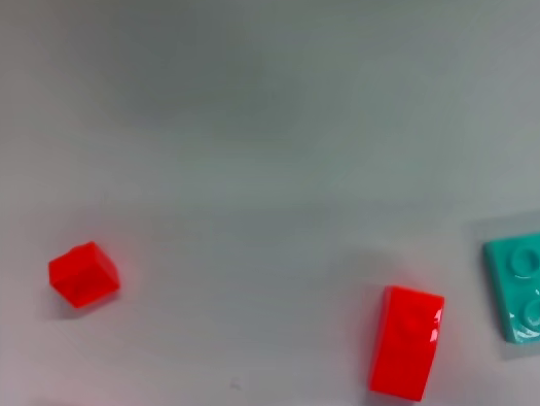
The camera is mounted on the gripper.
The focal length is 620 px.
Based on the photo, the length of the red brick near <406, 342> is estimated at 3.3 cm.
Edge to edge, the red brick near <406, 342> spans 1.8 cm.
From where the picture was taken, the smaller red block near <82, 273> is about 19.2 cm away.
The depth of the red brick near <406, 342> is 18.2 cm.
